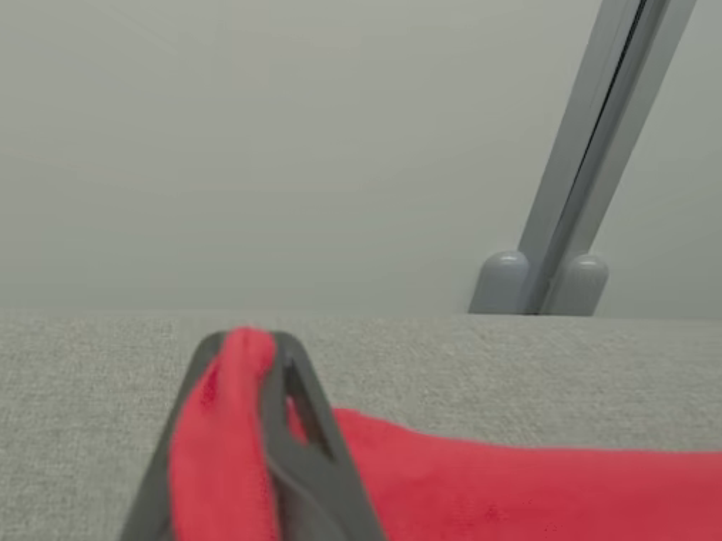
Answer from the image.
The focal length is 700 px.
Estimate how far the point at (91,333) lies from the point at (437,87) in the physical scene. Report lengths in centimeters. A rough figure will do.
Best guess: 34 cm.
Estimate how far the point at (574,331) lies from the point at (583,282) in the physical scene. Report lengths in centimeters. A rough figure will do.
Best guess: 34 cm.
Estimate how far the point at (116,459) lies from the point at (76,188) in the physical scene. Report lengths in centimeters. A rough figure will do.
Best guess: 37 cm.
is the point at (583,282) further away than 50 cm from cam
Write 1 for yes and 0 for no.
1
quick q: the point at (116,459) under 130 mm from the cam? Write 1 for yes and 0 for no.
0
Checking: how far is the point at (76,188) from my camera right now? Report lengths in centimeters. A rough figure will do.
Estimated at 51 cm.
